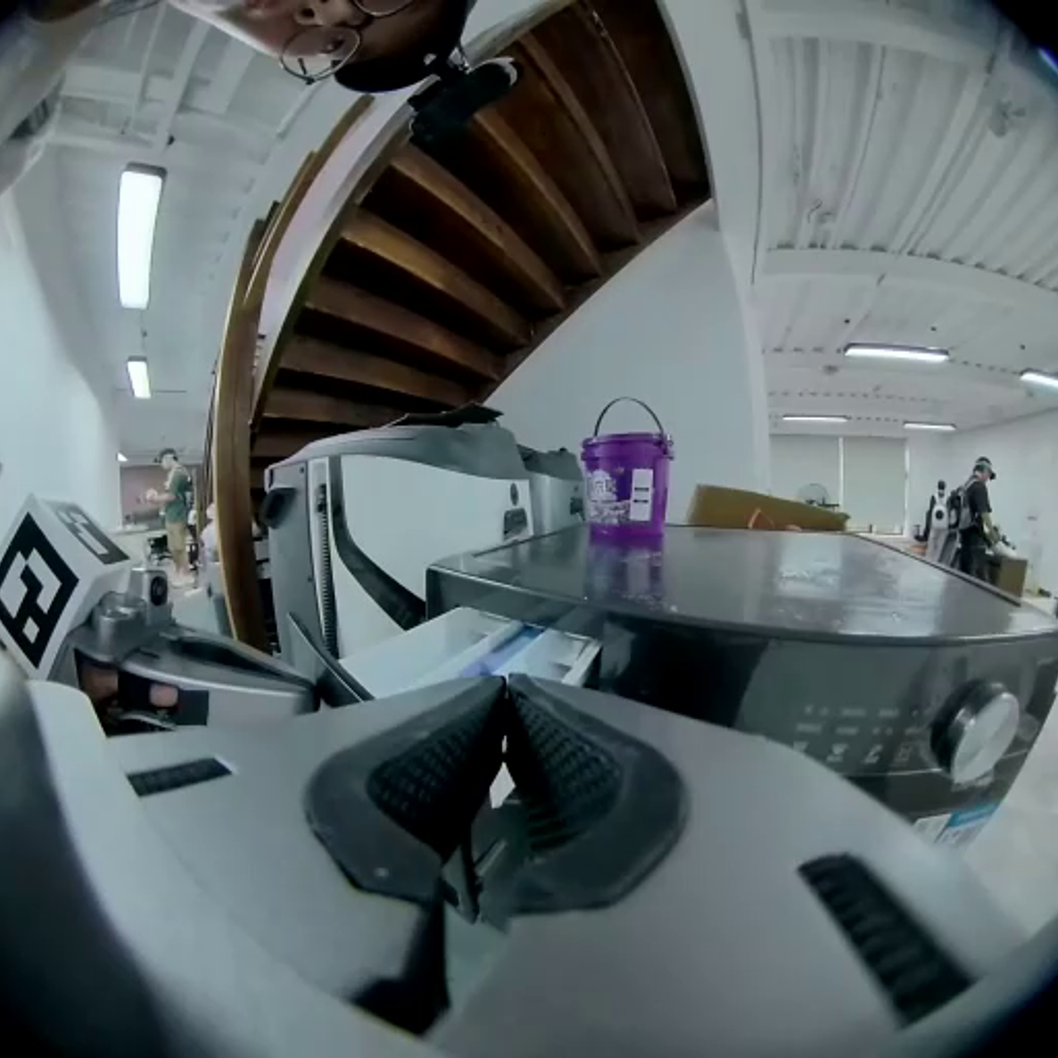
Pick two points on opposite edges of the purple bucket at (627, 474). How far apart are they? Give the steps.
Physical size: about 14.1 cm
Edge pixels: (585, 469), (668, 469)
Apparent size = 668 - 585 = 83 px
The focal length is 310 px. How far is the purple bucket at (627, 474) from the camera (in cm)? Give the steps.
Depth = focal length * physical size / apparent size = 310 * 14.1 / 83 = 52.7 cm
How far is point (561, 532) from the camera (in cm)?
57.8
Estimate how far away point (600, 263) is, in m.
1.346
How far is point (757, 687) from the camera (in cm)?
15.0
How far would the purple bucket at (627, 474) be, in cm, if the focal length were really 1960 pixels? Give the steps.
Depth = focal length * physical size / apparent size = 1960 * 14.1 / 83 = 333.0 cm
